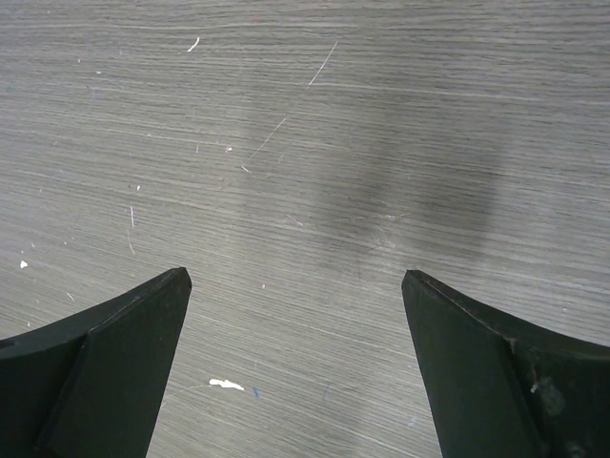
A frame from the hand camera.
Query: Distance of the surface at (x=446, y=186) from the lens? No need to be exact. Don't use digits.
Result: twenty-one centimetres
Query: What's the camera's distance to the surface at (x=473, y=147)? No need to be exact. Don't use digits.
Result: twenty centimetres
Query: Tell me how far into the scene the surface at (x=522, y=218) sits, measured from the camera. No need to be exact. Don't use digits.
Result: twenty centimetres
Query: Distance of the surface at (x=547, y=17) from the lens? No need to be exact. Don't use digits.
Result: eighteen centimetres
